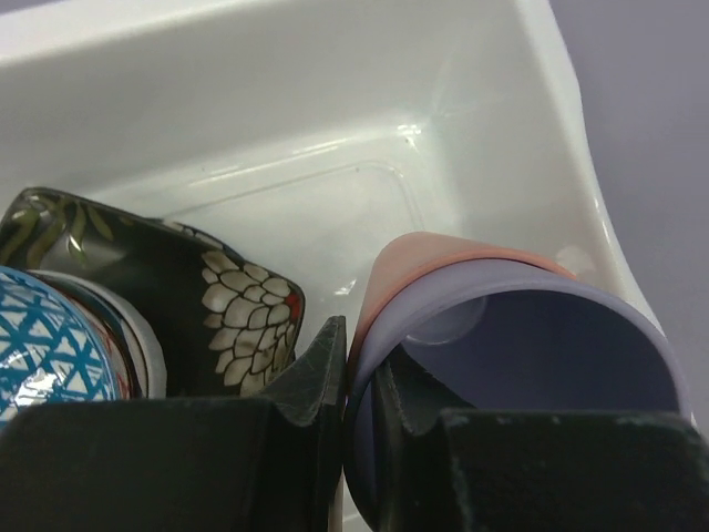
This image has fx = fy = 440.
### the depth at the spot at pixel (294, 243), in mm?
Close to 332 mm.

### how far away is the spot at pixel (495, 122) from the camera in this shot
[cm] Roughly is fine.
26 cm, roughly.

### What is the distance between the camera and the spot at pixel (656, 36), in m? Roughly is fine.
0.26 m.

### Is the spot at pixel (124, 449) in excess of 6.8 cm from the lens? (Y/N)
N.

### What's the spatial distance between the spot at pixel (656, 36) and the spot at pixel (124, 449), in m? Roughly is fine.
About 0.34 m.

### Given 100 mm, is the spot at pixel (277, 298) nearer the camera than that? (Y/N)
N.

